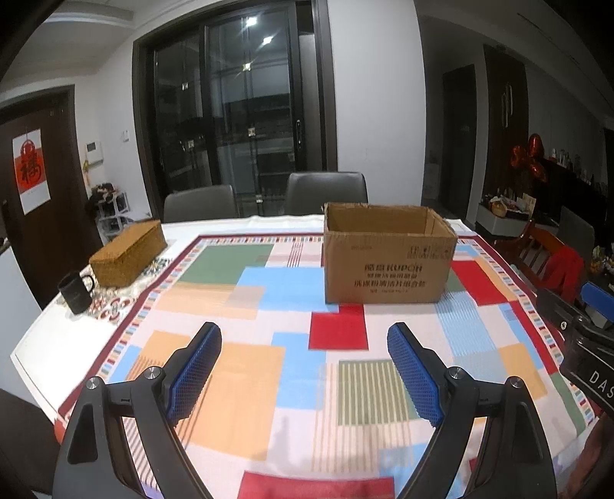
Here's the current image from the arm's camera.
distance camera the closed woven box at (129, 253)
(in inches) Approximately 20.5 inches.
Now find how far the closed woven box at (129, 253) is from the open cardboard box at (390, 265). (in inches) Approximately 25.3 inches.
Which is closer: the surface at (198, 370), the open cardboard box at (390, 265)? The surface at (198, 370).
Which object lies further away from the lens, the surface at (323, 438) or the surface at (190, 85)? The surface at (190, 85).
